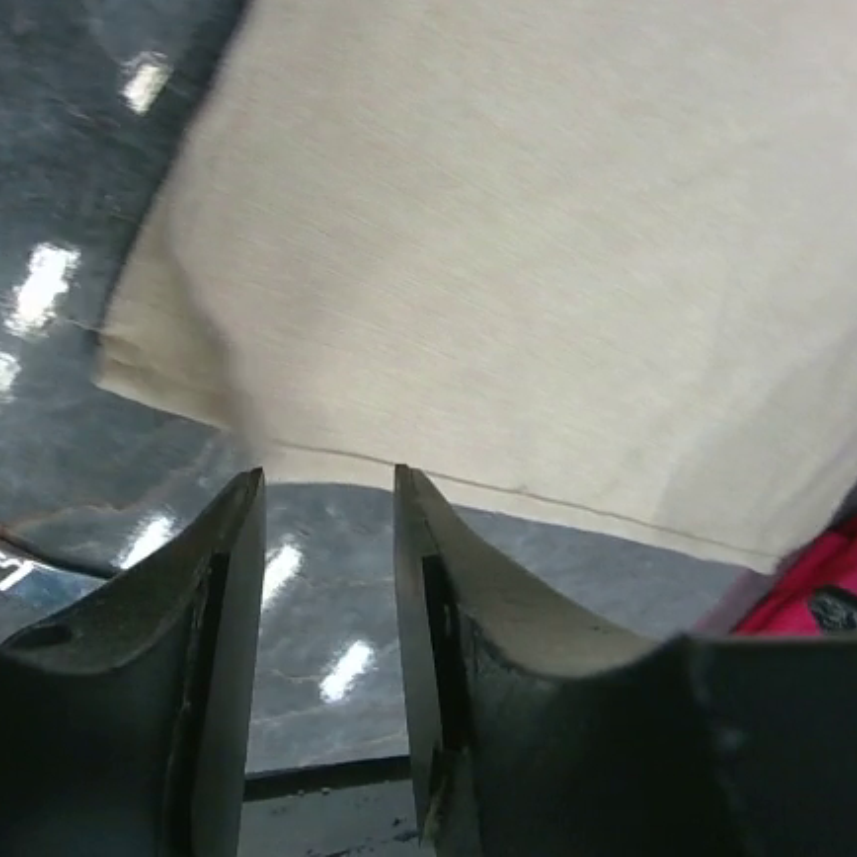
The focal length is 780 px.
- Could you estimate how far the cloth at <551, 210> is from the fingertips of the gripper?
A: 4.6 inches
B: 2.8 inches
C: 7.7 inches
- A
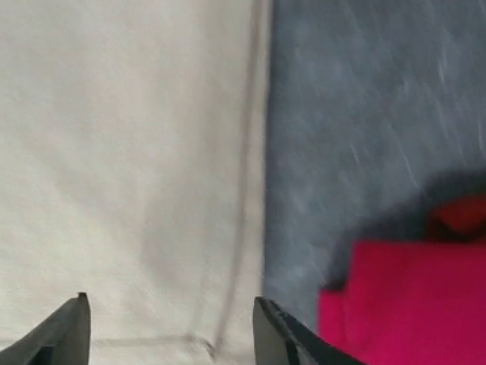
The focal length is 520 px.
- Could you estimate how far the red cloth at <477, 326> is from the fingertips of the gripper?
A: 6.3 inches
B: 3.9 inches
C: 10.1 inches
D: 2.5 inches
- B
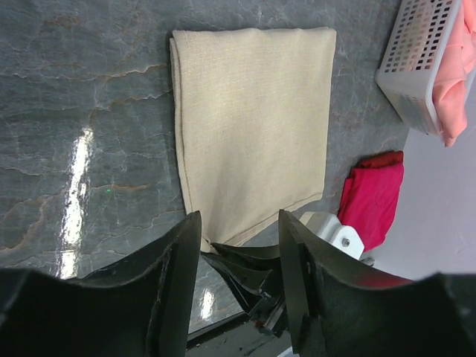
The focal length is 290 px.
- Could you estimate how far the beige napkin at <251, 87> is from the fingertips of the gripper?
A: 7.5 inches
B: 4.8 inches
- A
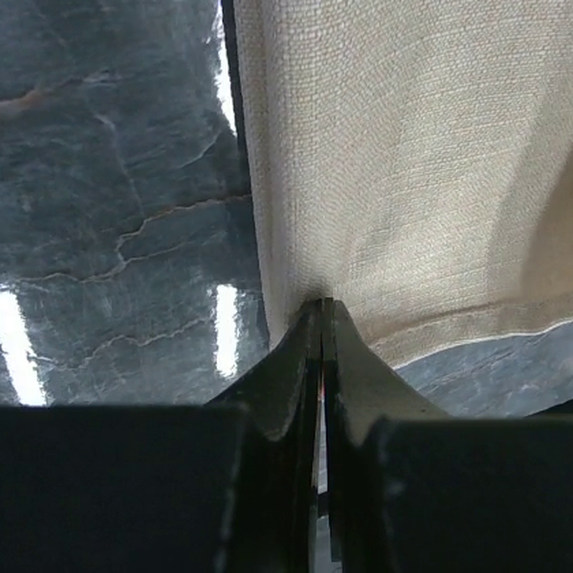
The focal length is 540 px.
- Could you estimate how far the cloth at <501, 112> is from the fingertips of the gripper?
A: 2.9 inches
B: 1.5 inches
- A
